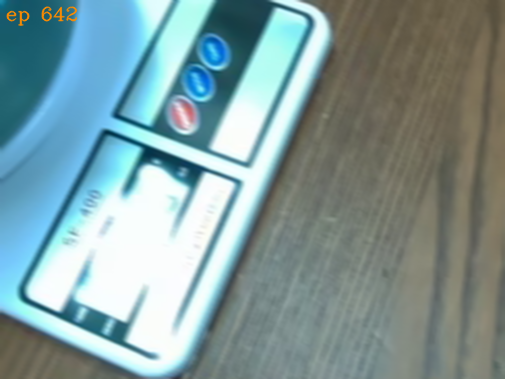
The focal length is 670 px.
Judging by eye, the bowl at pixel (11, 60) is 19 cm from the camera.
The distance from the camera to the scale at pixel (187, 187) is 24 cm.
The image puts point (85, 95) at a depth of 25 cm.
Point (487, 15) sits 27 cm from the camera.
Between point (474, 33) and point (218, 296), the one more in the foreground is point (218, 296).
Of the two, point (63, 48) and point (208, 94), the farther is point (208, 94).
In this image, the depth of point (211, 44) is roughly 26 cm.
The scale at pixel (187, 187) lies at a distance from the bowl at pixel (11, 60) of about 8 cm.
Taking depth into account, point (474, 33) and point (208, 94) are 11 cm apart.
